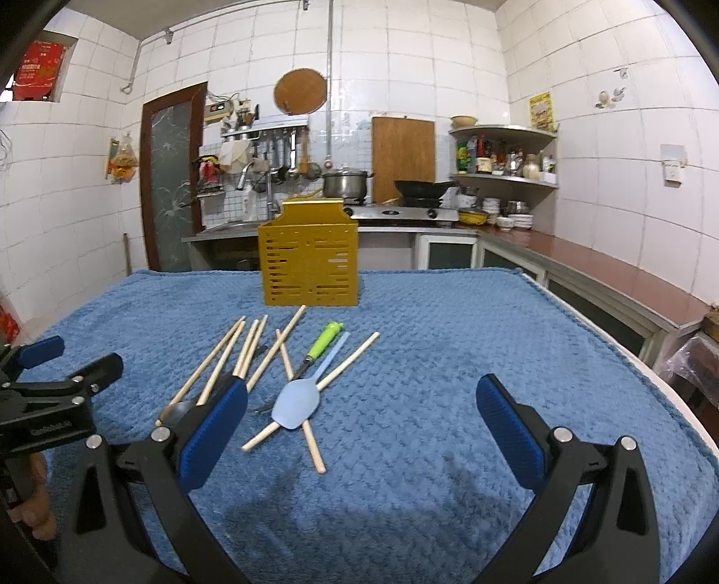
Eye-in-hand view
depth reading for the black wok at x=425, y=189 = 1369 millimeters
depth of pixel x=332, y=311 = 419 millimeters
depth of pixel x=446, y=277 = 572 millimeters
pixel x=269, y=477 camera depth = 159 millimeters
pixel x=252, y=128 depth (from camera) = 1449 millimeters
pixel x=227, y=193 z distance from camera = 1664 millimeters
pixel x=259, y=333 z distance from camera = 339 millimeters
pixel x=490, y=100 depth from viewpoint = 1503 millimeters
